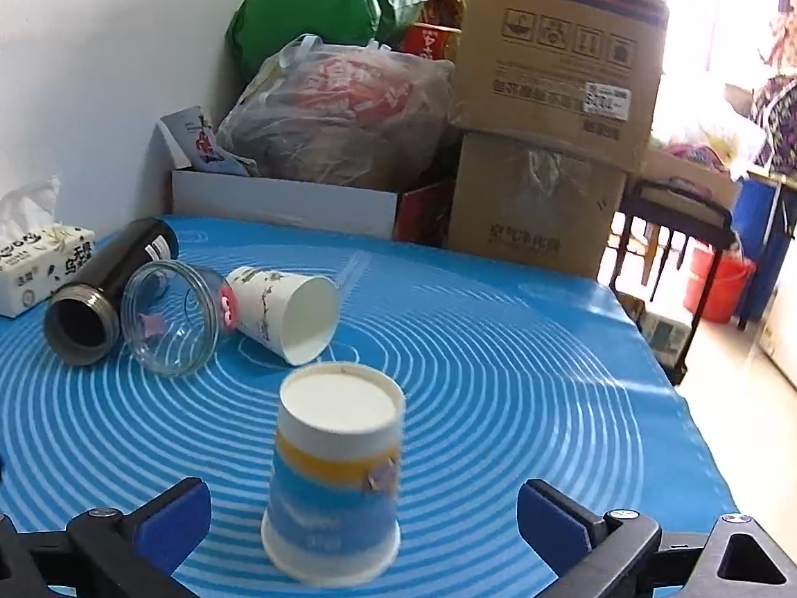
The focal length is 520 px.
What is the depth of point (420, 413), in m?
0.361
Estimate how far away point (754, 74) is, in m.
1.737
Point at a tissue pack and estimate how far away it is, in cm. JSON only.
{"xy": [21, 274], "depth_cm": 39.8}
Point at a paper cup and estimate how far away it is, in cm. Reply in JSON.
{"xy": [330, 521], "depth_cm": 21.2}
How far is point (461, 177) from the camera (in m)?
0.719
